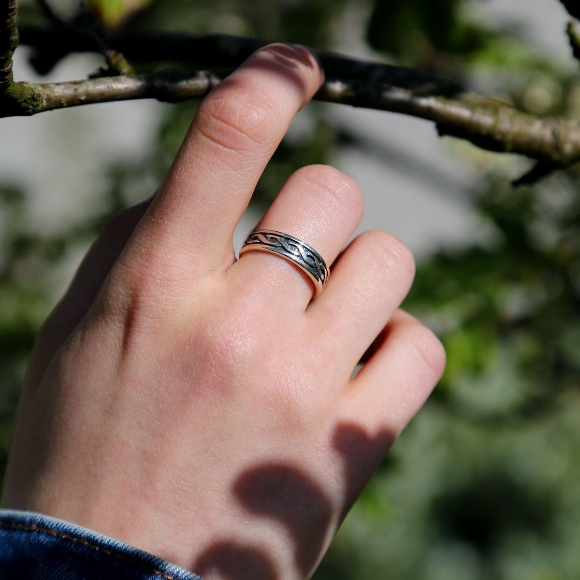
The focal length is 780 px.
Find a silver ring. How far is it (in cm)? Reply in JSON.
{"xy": [290, 254], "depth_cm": 17.6}
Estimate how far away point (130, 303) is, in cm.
17.1
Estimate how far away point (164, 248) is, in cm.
16.9
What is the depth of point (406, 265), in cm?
19.3
